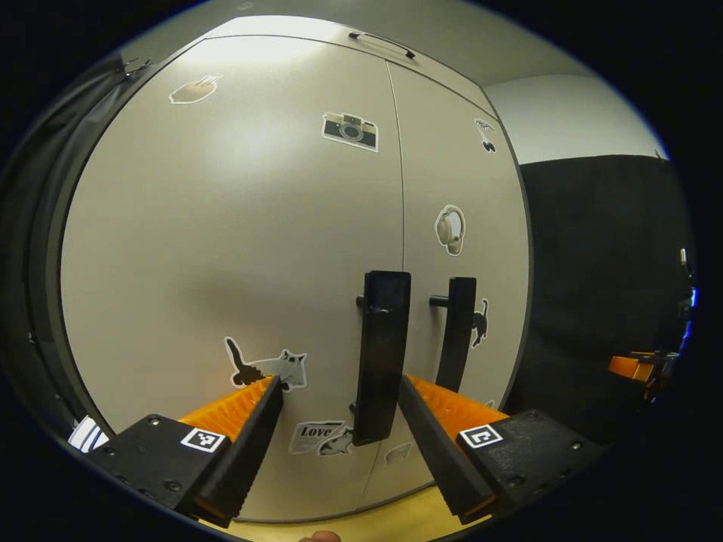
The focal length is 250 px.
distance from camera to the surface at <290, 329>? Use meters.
0.140m
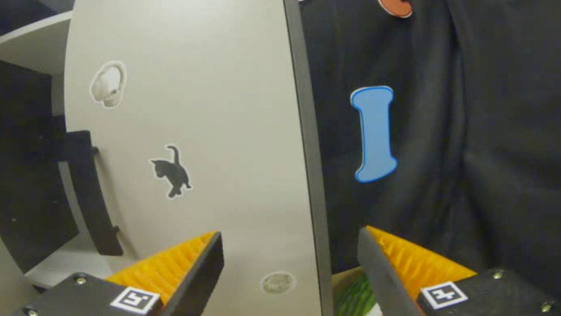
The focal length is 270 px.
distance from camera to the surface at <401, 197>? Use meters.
0.747m
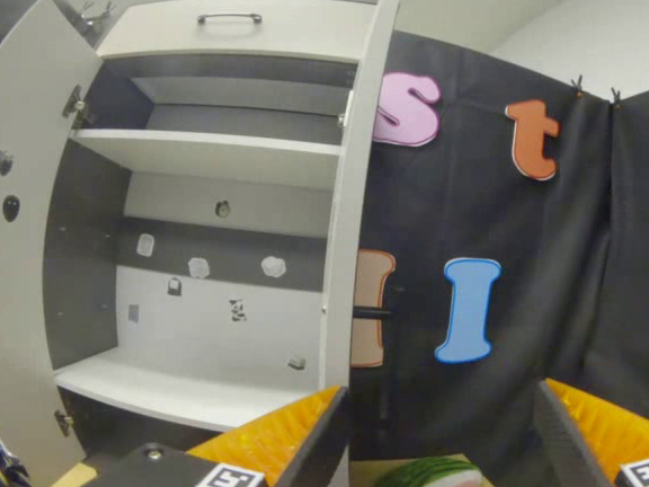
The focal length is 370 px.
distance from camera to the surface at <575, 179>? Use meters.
0.818m
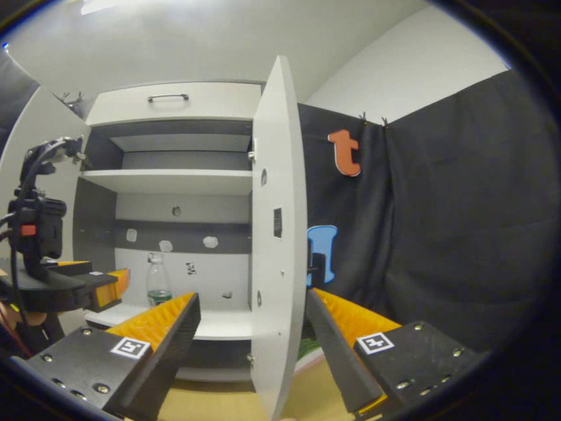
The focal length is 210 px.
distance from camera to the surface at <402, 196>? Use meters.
0.952m
